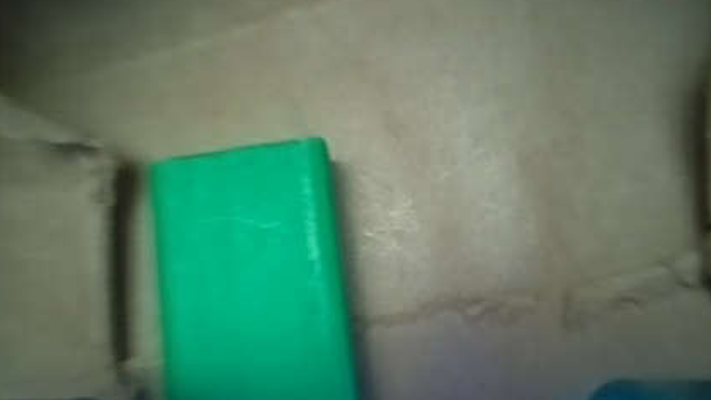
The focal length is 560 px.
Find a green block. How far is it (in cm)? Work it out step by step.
Position in the image: (262, 385)
Opposite edges: (166, 360), (349, 340)
Span in pixels = sqrt((349 - 166)^2 + (360 - 340)^2) = 184 px
Physical span: about 2.9 cm
Distance from the camera = focal length * physical span / span in pixels = 560 * 2.9 / 184 = 8.8 cm
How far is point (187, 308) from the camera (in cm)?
8.7
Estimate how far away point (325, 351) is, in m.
0.085
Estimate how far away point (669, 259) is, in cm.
9.7
